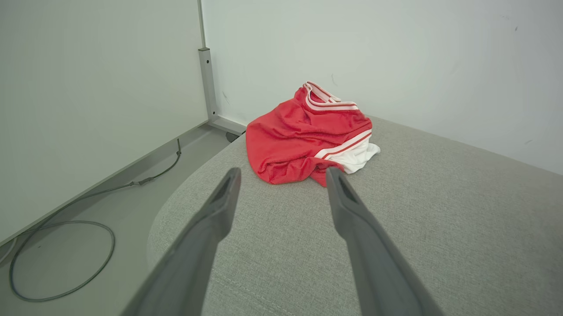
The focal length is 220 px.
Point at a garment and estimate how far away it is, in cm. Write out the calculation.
Location: (303, 136)
Opposite edges: (260, 178), (357, 108)
Span in pixels = sqrt((357 - 260)**2 + (178 - 108)**2) = 120 px
True span ~ 19.6 cm
Distance from the camera = focal length * true span / span in pixels = 220 * 19.6 / 120 = 35.9 cm
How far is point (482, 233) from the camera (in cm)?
25.9
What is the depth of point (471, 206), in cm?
29.0
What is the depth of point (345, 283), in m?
0.227
